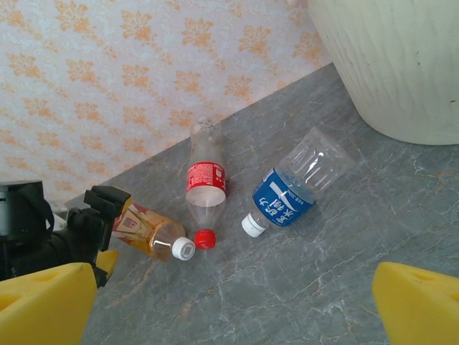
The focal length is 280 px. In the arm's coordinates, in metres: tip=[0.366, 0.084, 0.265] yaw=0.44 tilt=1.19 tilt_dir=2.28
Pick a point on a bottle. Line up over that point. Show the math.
Bottle: at (292, 186)
Spot straight below the gripper: (382, 343)
Gap right in the picture ≈ -0.039 m
Gap up in the picture ≈ 0.153 m
Picture right, in the arm's axes = (cos(yaw), sin(yaw)) = (cos(0.44), sin(0.44)) = (0.905, 0.426)
Picture up, in the arm's axes = (-sin(yaw), cos(yaw)) = (-0.426, 0.905)
Move = gap right × picture right + gap up × picture up = -0.039 × (0.905, 0.426) + 0.153 × (-0.426, 0.905) = (-0.100, 0.122) m
Goal = tip + move = (0.366, 0.084) + (-0.100, 0.122) = (0.266, 0.206) m
Length of the move = √((-0.100)² + 0.122²) = 0.158 m
Already lined up (within 0.02 m)? 0.158 ≥ 0.02, so no
